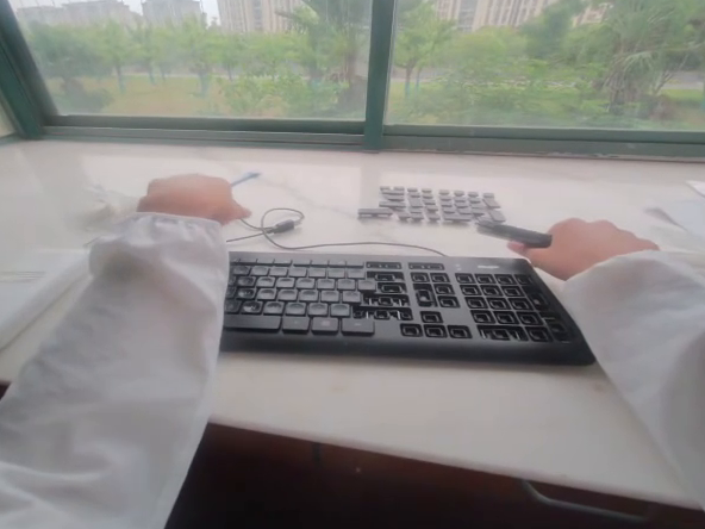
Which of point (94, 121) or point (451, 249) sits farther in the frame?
point (94, 121)

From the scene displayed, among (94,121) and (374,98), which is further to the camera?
(94,121)

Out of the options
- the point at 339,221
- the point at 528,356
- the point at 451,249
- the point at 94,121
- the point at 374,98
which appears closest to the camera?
the point at 528,356

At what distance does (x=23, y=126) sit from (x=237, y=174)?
0.758 m

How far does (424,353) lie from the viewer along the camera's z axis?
31.1cm

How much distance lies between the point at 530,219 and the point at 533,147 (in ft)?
1.369

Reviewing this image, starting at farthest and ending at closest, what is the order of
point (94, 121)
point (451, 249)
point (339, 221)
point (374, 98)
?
point (94, 121) > point (374, 98) > point (339, 221) > point (451, 249)

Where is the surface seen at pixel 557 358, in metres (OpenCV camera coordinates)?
(0.153, 0.091, 0.315)

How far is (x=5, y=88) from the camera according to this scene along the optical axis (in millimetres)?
764

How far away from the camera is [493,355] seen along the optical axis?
31.3cm

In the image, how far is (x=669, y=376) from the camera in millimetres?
259

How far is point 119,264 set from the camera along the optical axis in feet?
0.780

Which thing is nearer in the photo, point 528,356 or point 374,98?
point 528,356

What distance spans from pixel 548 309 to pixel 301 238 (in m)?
0.277

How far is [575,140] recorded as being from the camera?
2.624 feet

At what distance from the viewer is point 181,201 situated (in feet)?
0.892

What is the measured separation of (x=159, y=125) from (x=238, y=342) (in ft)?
3.068

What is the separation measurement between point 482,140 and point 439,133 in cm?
9.9

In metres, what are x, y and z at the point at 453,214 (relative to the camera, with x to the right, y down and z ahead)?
(0.143, -0.095, 0.532)

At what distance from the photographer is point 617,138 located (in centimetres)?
79.4

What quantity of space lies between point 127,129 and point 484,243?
1.016 m

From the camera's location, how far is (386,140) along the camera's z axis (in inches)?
31.18

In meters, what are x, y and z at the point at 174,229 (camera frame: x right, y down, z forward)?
(-0.126, -0.032, 0.250)
